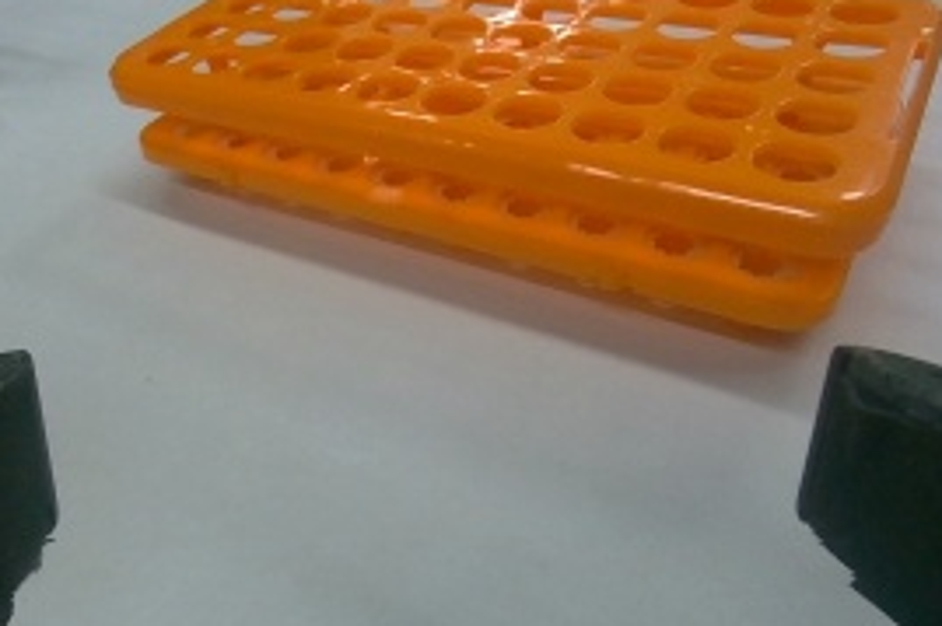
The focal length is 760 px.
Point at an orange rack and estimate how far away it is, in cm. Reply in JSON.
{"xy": [632, 127], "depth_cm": 19.9}
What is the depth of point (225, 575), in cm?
17.3
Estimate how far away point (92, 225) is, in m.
0.285
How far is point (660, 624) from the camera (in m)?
0.153
